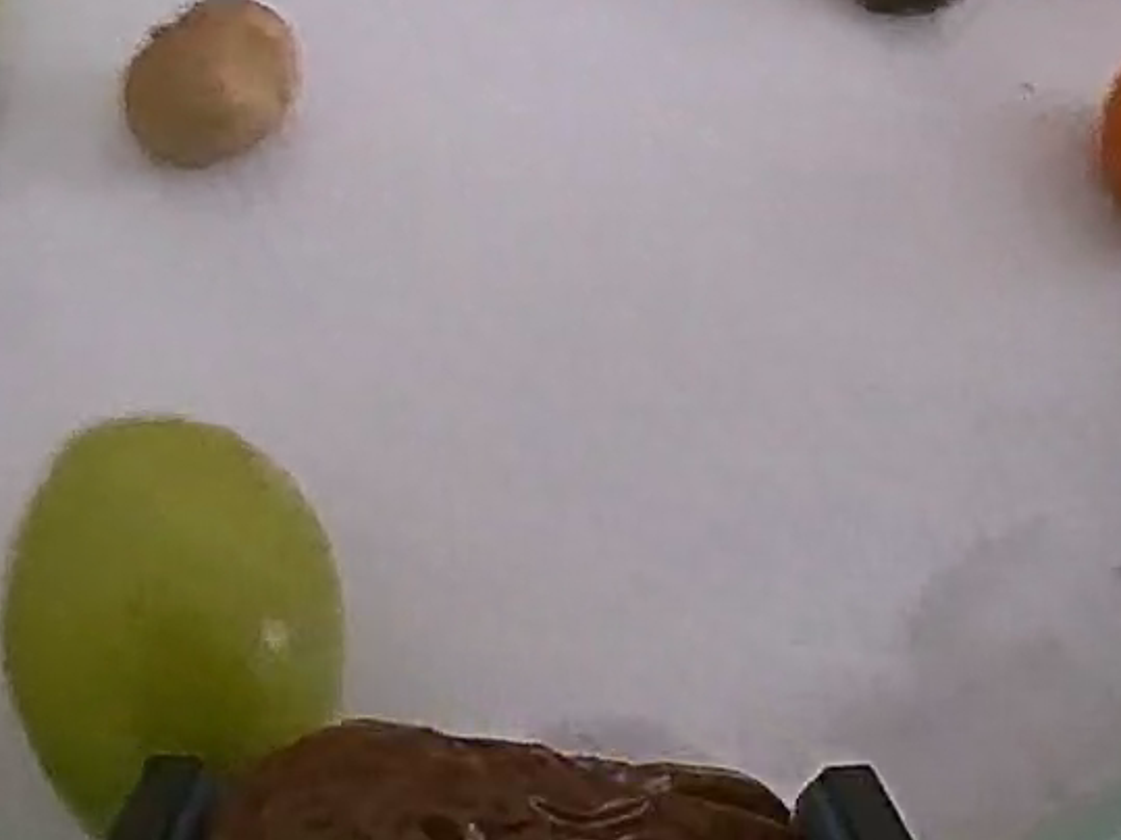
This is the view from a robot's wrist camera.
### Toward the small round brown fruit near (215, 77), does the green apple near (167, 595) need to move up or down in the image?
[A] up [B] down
A

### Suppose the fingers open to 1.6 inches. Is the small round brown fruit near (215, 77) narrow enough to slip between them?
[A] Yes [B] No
A

